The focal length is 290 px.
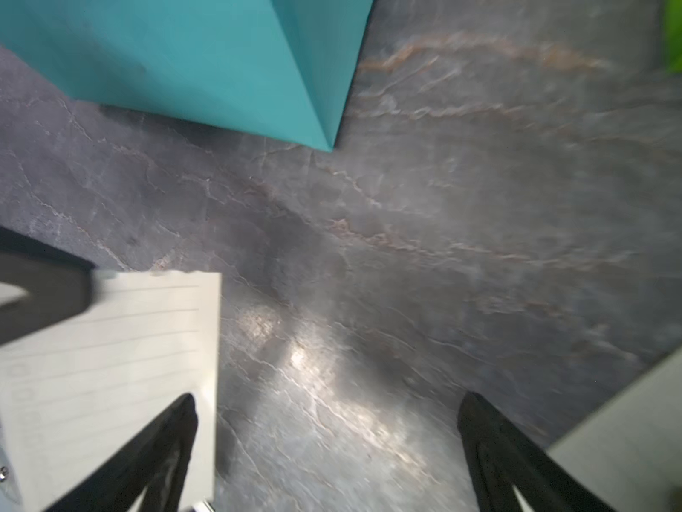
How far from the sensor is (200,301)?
0.12 metres

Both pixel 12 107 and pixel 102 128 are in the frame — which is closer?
pixel 102 128

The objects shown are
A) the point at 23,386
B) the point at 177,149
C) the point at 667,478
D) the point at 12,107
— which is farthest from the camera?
the point at 12,107

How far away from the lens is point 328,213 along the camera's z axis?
0.17m

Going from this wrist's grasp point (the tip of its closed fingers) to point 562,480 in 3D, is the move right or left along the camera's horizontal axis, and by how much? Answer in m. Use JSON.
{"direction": "right", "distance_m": 0.051}

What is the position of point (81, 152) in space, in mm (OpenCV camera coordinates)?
(-221, -82, 231)

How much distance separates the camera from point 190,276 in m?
0.12

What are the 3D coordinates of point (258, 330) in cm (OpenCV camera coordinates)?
(-5.1, 4.2, 17.4)

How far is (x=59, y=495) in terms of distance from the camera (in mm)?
101

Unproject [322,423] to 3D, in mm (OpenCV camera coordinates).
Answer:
(-11, 85, 159)

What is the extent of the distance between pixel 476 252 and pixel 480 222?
0.047 ft

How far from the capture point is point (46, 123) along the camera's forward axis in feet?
0.81

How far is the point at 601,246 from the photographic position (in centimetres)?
13.4

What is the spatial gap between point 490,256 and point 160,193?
8.65 inches

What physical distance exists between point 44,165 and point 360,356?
31.7 centimetres

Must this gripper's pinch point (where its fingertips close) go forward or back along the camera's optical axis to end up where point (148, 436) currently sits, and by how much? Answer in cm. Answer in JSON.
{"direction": "back", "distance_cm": 2.5}

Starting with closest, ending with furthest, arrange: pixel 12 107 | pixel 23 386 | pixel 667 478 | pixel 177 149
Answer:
1. pixel 23 386
2. pixel 667 478
3. pixel 177 149
4. pixel 12 107

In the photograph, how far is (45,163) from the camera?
24.3cm

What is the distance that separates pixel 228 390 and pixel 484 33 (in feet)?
0.79

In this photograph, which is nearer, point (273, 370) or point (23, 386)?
point (23, 386)

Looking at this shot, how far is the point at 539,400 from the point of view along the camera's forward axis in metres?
0.14

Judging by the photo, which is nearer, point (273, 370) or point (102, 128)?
point (273, 370)

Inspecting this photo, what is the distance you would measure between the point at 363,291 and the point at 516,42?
0.474 ft

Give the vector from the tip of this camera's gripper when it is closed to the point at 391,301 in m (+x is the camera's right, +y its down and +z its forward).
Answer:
(0.031, -0.026, 0.059)

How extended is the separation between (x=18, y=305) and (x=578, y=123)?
0.753ft

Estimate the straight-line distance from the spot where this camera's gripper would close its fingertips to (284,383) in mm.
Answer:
78

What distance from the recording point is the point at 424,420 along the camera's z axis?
0.479 feet
